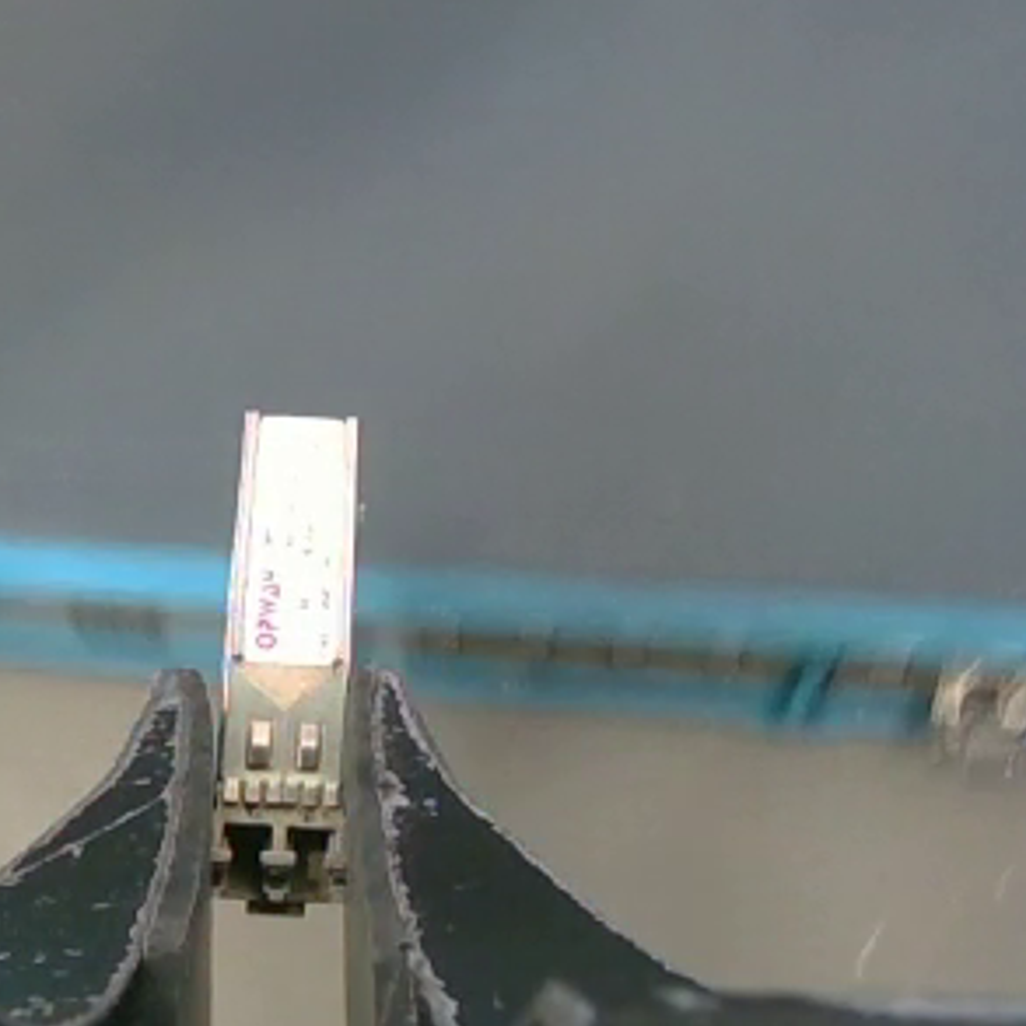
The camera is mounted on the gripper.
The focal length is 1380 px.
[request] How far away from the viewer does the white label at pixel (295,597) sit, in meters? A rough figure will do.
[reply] 0.15 meters, roughly.
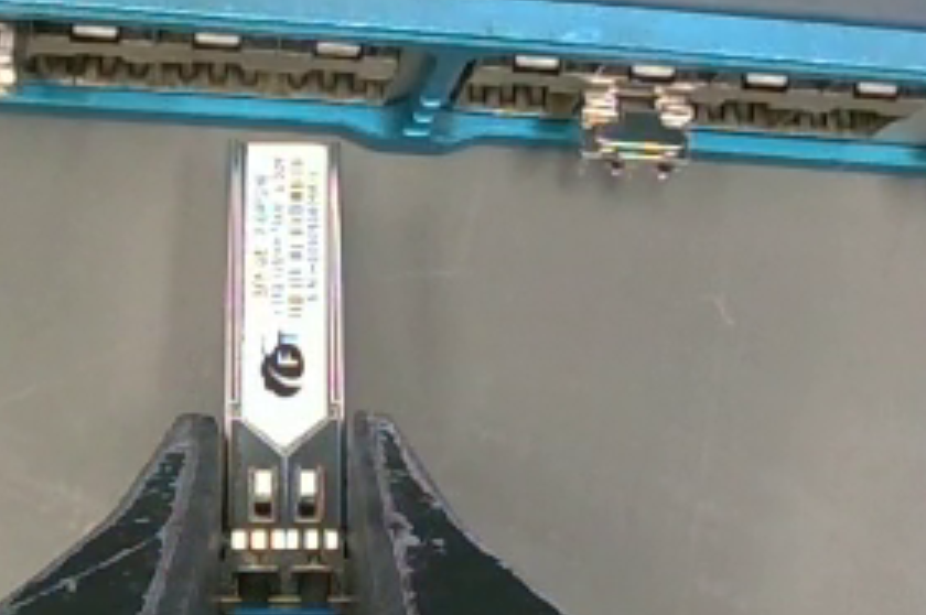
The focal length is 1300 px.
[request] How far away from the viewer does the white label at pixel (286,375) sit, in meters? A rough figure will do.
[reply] 0.14 meters, roughly.
